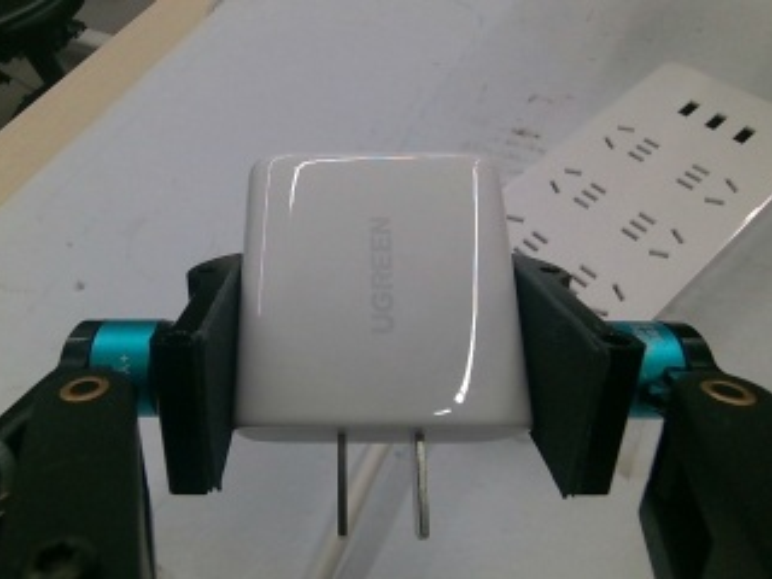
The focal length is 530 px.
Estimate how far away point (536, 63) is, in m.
0.342
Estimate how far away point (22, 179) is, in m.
0.353
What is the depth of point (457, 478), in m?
0.212
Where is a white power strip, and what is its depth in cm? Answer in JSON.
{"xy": [633, 203], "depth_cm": 23.9}
